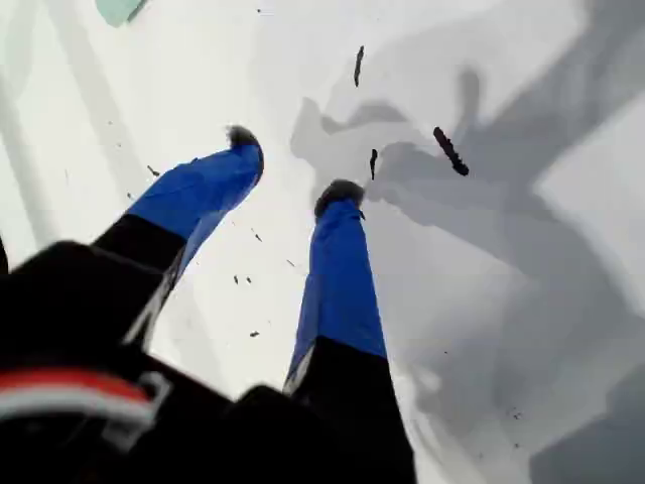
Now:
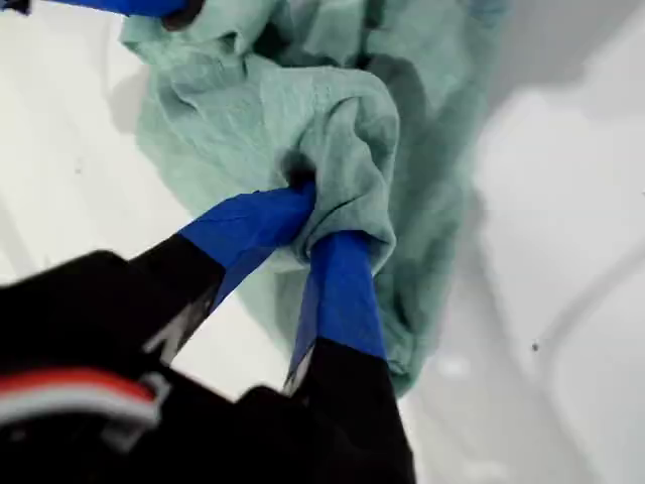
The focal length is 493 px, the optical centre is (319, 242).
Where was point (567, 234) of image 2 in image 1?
out of view
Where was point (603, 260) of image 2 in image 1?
out of view
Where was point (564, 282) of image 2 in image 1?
out of view
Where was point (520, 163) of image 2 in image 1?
out of view
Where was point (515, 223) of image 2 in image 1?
out of view
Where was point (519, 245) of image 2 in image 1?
out of view
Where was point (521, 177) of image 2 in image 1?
out of view
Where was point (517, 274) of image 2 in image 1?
out of view
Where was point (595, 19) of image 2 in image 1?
out of view
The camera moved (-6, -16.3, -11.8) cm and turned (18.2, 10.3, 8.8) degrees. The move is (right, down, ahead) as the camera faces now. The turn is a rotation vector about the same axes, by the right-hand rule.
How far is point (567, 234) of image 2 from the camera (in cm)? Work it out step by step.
Same point in image 1: out of view, so can't triangulate
Depth by eye: about 19.5 cm
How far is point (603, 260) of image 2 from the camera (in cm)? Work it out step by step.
Same point in image 1: out of view, so can't triangulate
Depth by eye: about 19.2 cm
